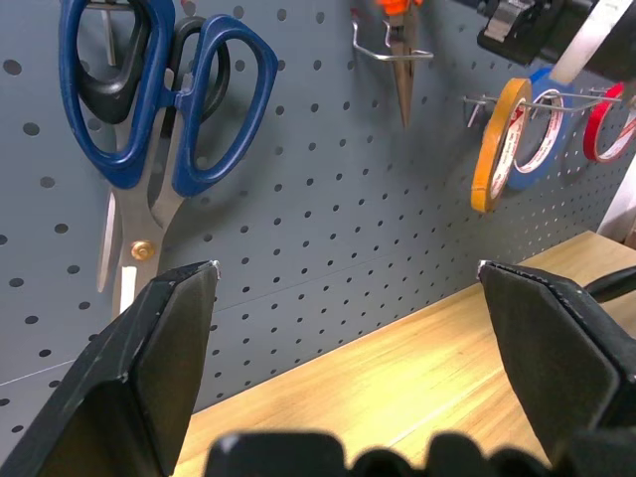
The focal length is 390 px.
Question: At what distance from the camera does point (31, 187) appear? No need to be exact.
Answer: About 18 cm

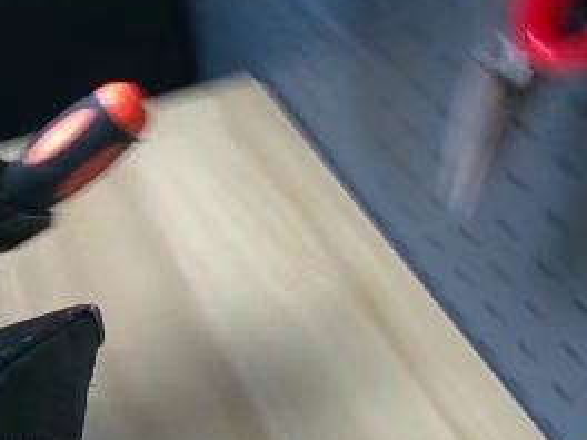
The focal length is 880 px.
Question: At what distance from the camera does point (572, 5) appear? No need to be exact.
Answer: About 20 cm

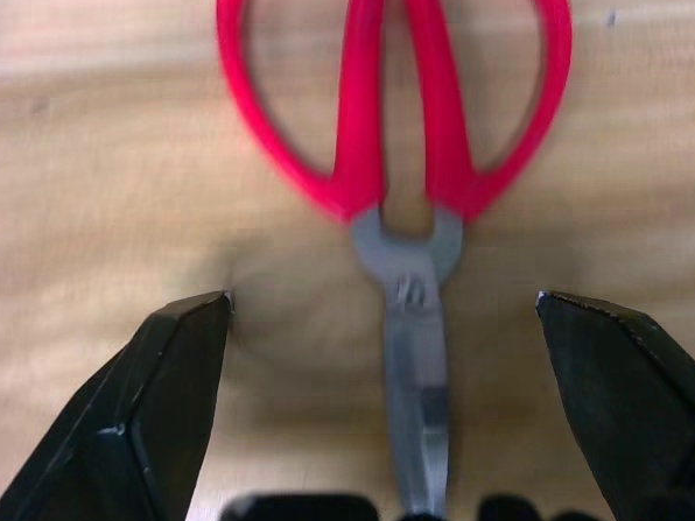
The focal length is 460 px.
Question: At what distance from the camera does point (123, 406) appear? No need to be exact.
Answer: About 6 cm

